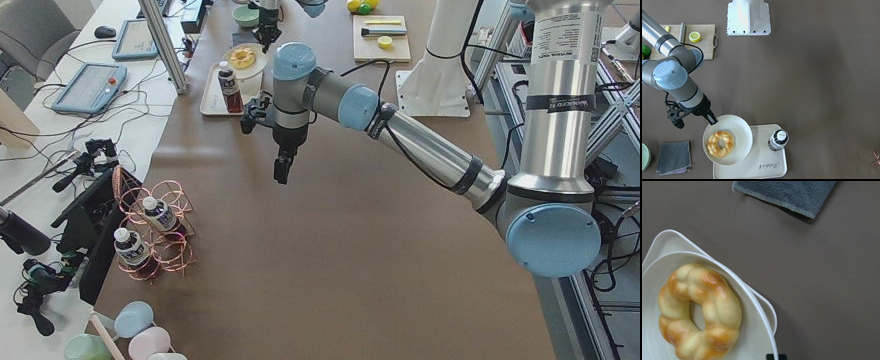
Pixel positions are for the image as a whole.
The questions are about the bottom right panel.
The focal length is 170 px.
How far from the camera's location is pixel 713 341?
0.550 ft

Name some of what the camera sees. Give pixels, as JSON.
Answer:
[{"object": "donut", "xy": [701, 311]}]

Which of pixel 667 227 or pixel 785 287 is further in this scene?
pixel 667 227

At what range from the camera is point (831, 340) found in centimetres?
20.6

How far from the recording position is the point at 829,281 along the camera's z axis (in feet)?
0.665

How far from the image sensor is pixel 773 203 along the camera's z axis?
212 mm

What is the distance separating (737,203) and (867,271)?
7.08 inches

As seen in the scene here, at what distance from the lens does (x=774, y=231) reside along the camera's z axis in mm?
218

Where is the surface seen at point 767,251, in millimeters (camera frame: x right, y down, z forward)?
(7, -24, 223)

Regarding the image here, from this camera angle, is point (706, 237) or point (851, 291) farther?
point (706, 237)

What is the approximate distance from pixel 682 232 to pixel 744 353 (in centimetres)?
19.5

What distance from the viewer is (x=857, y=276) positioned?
0.634ft

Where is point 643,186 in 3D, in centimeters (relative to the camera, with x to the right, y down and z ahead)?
(-19.3, -13.6, 27.9)

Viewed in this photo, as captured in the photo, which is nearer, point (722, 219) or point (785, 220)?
point (785, 220)

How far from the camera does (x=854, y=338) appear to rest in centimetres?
19.8

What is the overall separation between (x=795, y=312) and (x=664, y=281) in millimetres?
169

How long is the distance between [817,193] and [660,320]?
0.231 m

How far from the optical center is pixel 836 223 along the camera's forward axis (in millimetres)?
196
